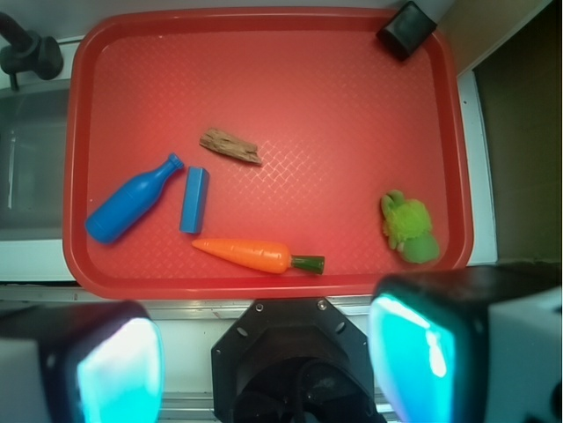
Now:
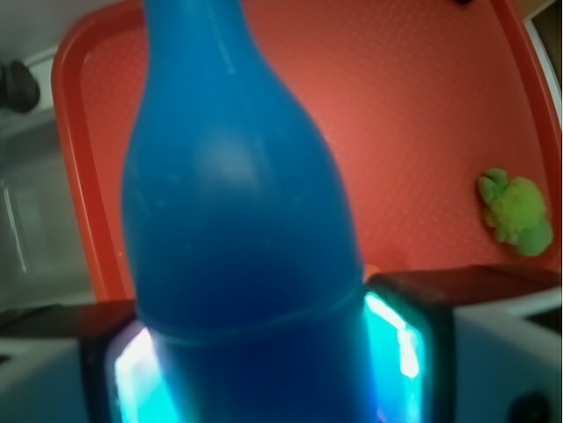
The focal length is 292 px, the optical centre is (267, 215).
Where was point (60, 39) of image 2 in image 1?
[88, 29]
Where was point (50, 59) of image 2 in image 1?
[77, 42]
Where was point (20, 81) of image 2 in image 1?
[50, 54]
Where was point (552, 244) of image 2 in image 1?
[443, 263]
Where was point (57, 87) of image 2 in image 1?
[77, 64]
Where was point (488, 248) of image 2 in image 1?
[384, 254]
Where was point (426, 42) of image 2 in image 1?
[360, 87]
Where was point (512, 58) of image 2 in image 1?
[432, 109]
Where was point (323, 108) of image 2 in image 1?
[271, 120]
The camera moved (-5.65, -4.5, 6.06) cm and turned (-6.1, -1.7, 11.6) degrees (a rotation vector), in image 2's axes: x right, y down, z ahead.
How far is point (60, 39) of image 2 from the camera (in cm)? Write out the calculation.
Match in image 1: (88, 29)
Lens distortion: too large to triangulate
Depth by eye ≈ 24.5 cm
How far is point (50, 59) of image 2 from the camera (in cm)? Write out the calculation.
Match in image 1: (77, 42)
Lens distortion: too large to triangulate
Depth by eye ≈ 25.1 cm
